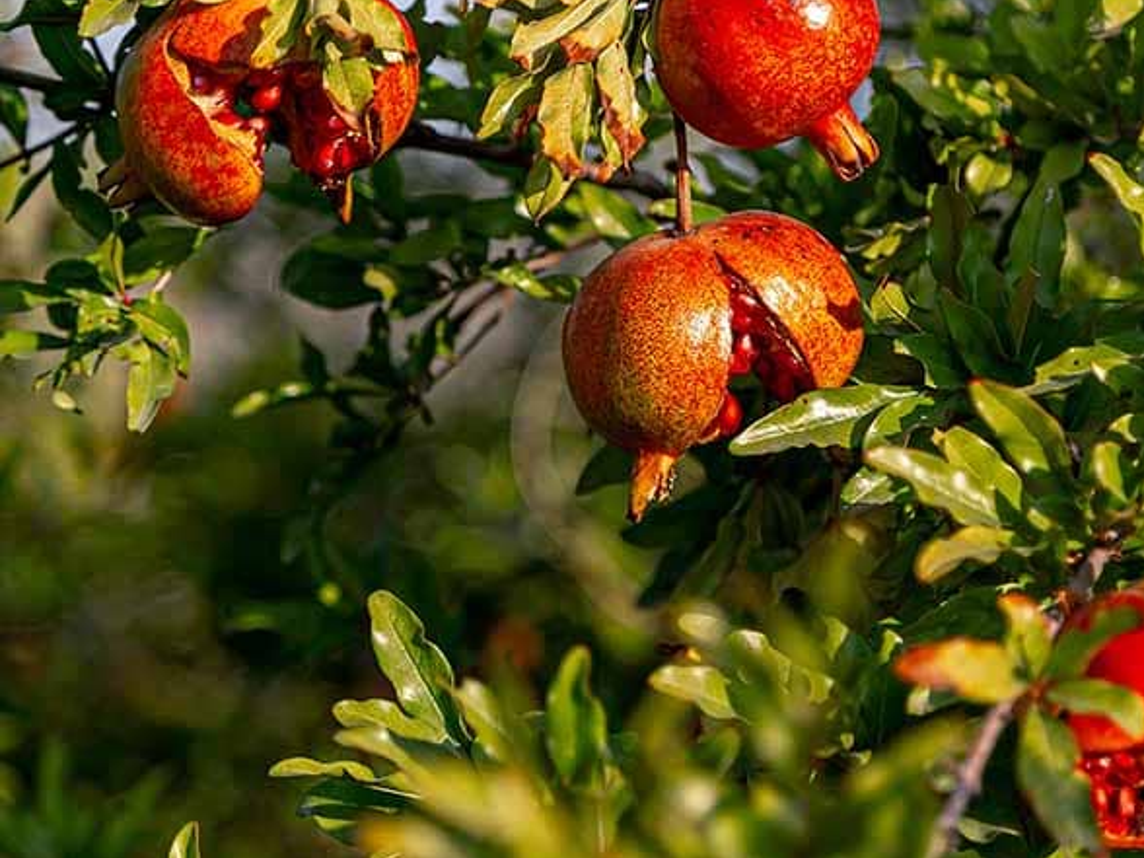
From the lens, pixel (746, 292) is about 846 mm away.
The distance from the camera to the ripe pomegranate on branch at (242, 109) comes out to 913 mm.
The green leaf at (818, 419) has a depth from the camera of 846 mm.
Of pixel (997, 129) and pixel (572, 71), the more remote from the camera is pixel (997, 129).
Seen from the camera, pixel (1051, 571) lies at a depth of 766 mm.
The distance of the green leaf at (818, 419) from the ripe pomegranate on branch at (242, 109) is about 228 mm.
